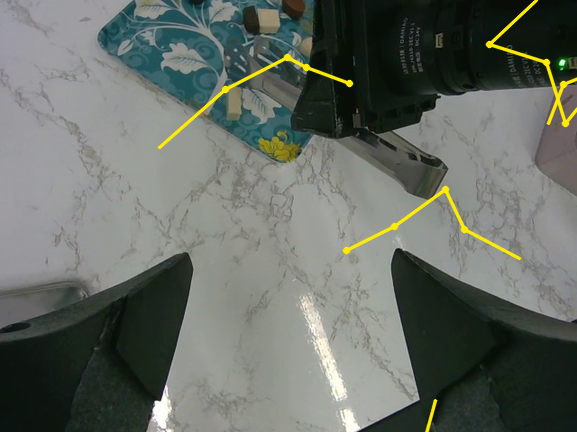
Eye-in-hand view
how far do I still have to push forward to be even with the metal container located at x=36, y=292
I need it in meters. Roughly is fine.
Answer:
0.07
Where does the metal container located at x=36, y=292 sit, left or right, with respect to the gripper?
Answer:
left
